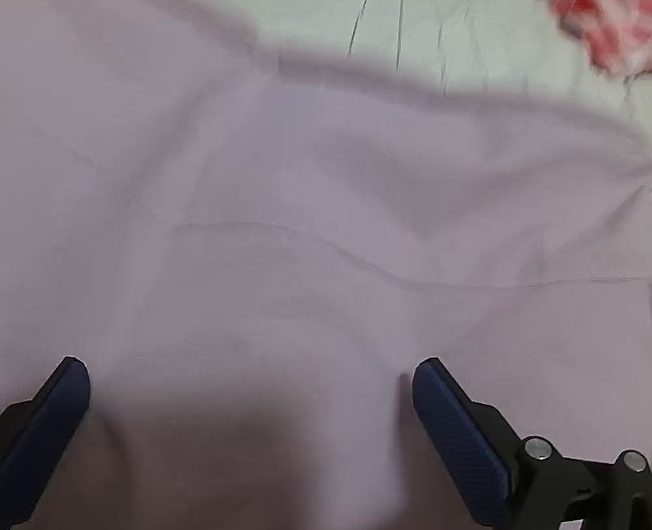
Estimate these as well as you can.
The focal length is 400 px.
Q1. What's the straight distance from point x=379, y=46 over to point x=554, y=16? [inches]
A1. Roughly 18.0 inches in a straight line.

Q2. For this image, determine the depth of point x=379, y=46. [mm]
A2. It's about 483 millimetres away.

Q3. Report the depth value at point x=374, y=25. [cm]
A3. About 51.2 centimetres from the camera.

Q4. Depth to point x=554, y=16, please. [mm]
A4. The camera is 600 millimetres from point x=554, y=16.

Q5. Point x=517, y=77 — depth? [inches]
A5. That's 19.5 inches.

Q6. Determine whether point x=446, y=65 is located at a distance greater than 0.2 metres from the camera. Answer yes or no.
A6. yes

